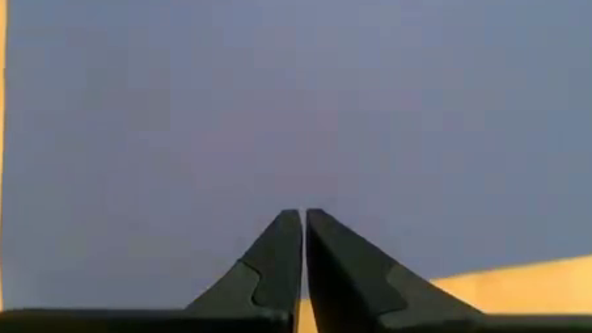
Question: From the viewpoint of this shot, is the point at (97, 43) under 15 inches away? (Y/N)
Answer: Y.

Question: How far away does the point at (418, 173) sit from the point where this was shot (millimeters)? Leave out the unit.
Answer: 158

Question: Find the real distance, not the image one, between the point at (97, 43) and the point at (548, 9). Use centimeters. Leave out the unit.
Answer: 18.1

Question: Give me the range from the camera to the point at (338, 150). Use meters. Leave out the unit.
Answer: 0.158

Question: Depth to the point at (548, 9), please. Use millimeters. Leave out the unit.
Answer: 179

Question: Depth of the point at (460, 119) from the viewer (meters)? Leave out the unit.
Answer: 0.164

